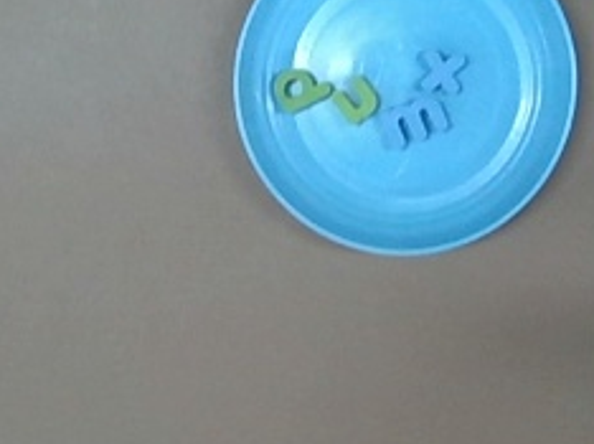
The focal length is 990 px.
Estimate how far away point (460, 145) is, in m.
0.59
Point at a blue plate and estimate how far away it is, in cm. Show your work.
Pixel: (404, 77)
Edges: (237, 82), (574, 82)
Size in pixels = 574 - 237 = 337 px
Actual size ~ 19.7 cm
Distance = focal length * actual size / size in pixels = 990 * 19.7 / 337 = 57.9 cm
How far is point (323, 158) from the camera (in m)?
0.60
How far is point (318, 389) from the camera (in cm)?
63.0
